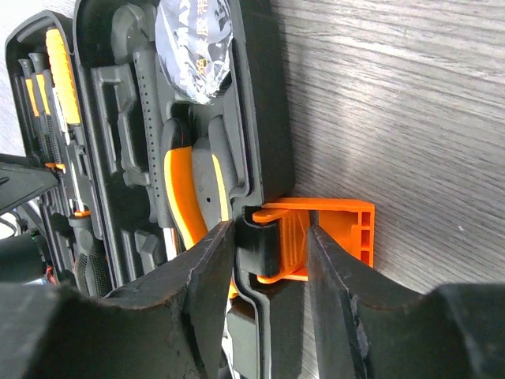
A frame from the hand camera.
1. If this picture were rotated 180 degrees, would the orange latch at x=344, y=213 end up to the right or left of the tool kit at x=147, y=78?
Left
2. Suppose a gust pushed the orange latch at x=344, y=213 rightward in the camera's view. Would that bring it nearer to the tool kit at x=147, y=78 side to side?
No
